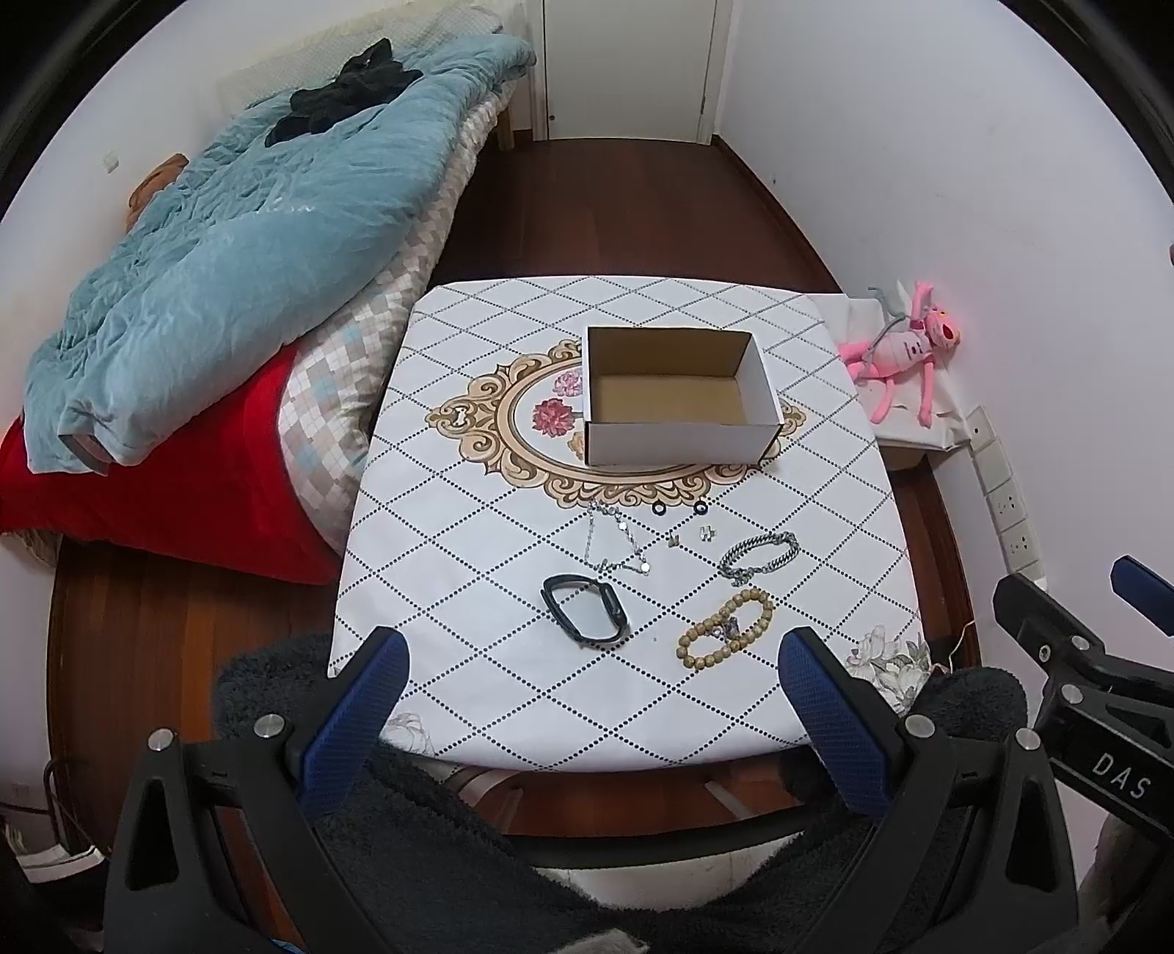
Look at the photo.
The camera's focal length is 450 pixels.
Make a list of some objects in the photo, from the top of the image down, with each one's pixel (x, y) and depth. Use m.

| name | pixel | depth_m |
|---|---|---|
| pink plush toy | [930, 332] | 0.708 |
| white cardboard box | [662, 395] | 0.468 |
| bed | [263, 480] | 0.425 |
| silver chain bracelet | [739, 577] | 0.384 |
| black fitness band | [614, 609] | 0.366 |
| wooden bead bracelet | [717, 624] | 0.366 |

